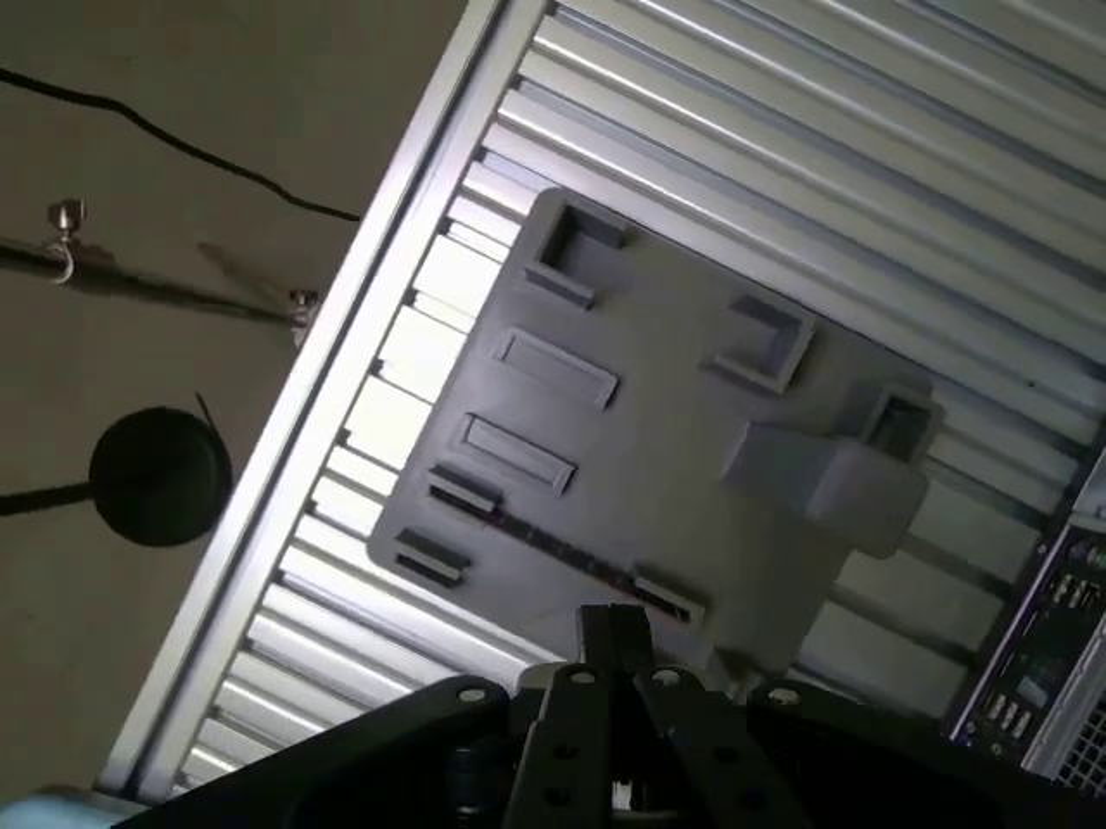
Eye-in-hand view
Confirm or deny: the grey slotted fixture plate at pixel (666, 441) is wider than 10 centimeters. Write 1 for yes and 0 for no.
1
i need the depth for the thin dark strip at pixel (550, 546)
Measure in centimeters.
Maybe 32.7 centimeters.
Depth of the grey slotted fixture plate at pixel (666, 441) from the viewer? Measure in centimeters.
I'd estimate 33.3 centimeters.
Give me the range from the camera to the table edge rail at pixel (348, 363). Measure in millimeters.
It's about 343 millimeters away.
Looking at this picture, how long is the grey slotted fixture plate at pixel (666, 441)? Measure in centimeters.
21.7 centimeters end to end.
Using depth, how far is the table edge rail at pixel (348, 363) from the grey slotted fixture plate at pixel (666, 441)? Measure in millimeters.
I get 163 millimeters.
